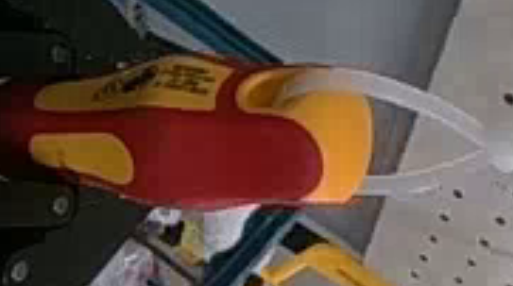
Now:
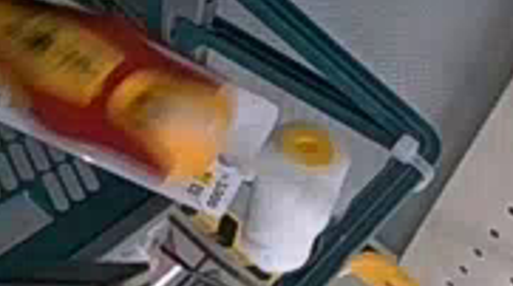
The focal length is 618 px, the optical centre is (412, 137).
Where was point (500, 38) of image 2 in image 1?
[425, 30]
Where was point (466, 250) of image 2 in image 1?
[422, 238]
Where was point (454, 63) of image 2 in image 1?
[389, 59]
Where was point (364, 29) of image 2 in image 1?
[302, 36]
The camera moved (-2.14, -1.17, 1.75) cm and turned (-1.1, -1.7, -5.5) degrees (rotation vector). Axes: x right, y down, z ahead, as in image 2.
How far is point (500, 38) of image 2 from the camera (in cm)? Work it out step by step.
Same point in image 1: (425, 30)
Lens distortion: small
Corrected for the turn = (425, 30) rotated by (1.1, 1.7, 5.5) degrees = (454, 20)
Disparity in x = 454 - 500 = -46 px
Pixels from centre = 454 - 412 = 42 px
Depth = (focal length · move right - pixels from centre · move ahead) / disparity = (618 · (-2.14) - 42 · 1.75) / (-46) = (-1322.52 - 73.5) / (-46) = -1396.02 / (-46) = 30.3 cm
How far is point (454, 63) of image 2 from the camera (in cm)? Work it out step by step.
Same point in image 1: (389, 59)
Lens distortion: small
Corrected for the turn = (389, 59) rotated by (1.1, 1.7, 5.5) degrees = (415, 46)
Disparity in x = 415 - 454 = -39 px
Pixels from centre = 415 - 412 = 3 px
Depth = (focal length · move right - pixels from centre · move ahead) / disparity = (618 · (-2.14) - 3 · 1.75) / (-39) = (-1322.52 - 5.25) / (-39) = -1327.77 / (-39) = 34.0 cm
